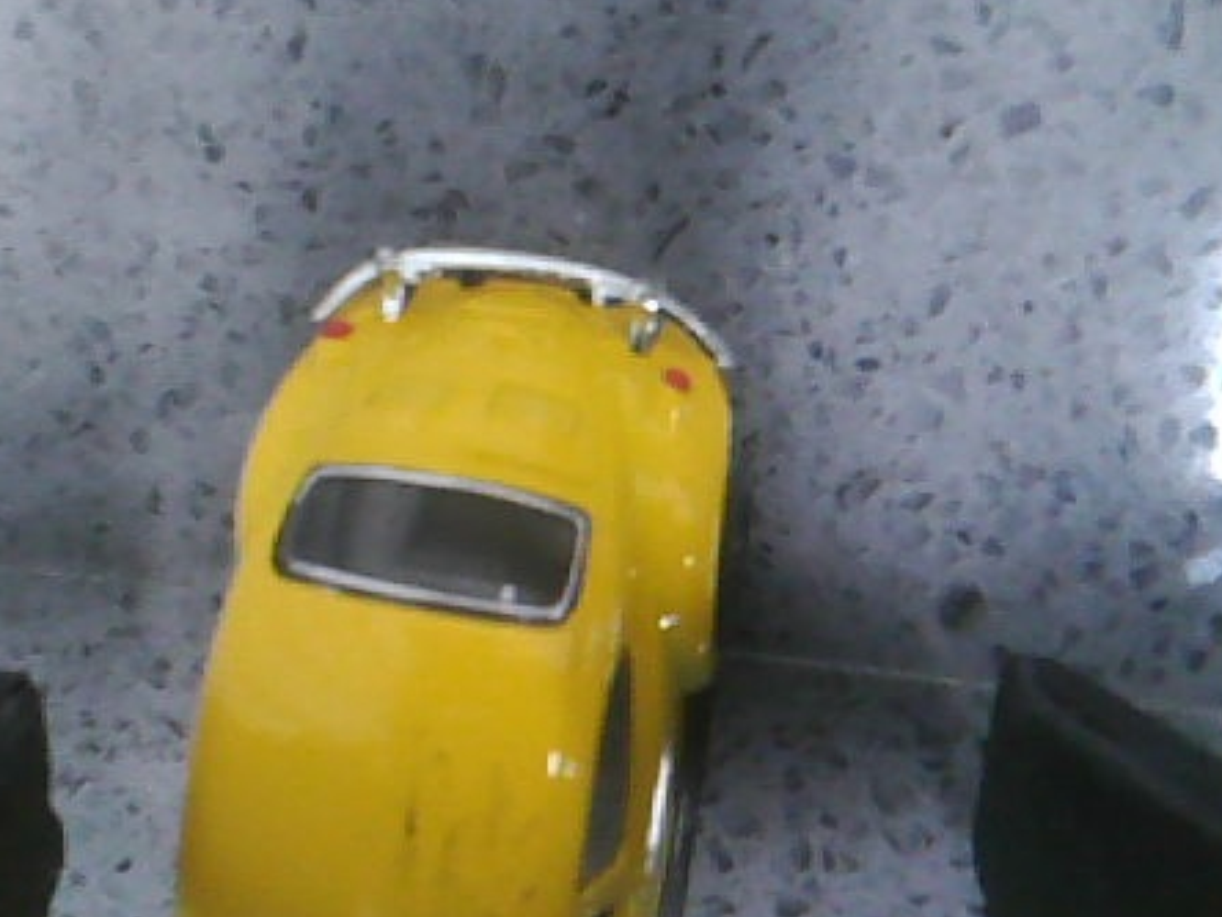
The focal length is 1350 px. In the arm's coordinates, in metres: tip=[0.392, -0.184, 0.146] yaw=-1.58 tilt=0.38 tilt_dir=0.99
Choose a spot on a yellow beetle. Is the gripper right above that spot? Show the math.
Yellow beetle: at (449, 775)
Going straight down, the gripper lands at: (500, 829)
Offset right in the picture ≈ 0.001 m
Offset up in the picture ≈ 0.011 m
Picture right, in the arm's axes = (cos(yaw), sin(yaw)) = (cos(-1.58), sin(-1.58)) = (-0.009, -1.000)
Picture up, in the arm's axes = (-sin(yaw), cos(yaw)) = (1.000, -0.009)
Move = offset right × picture right + offset up × picture up = 0.001 × (-0.009, -1.000) + 0.011 × (1.000, -0.009) = (0.011, -0.001) m
Target = tip + move = (0.392, -0.184) + (0.011, -0.001) = (0.403, -0.185) m
Length of the move = √(0.011² + (-0.001)²) = 0.011 m
Lined up (within 0.02 m)? 0.011 < 0.02, so yes
